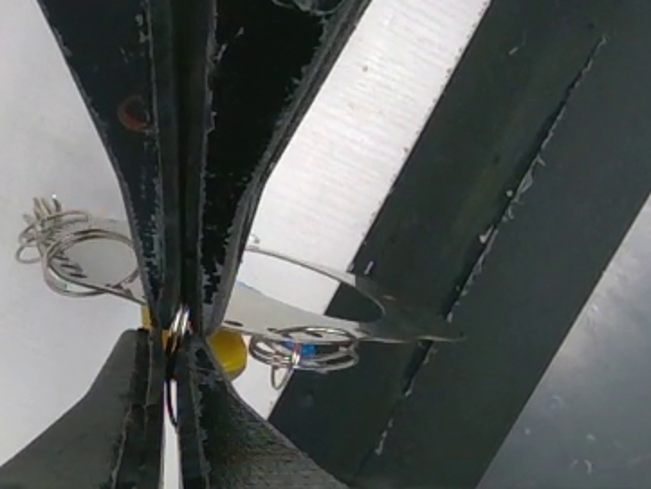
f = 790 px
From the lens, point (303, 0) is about 9 cm away.
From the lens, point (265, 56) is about 9 cm away.
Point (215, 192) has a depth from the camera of 11 cm.
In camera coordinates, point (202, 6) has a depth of 9 cm.
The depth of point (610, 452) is 48 cm.
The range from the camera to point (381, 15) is 40 cm.
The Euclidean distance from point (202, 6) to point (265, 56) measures 1 cm.
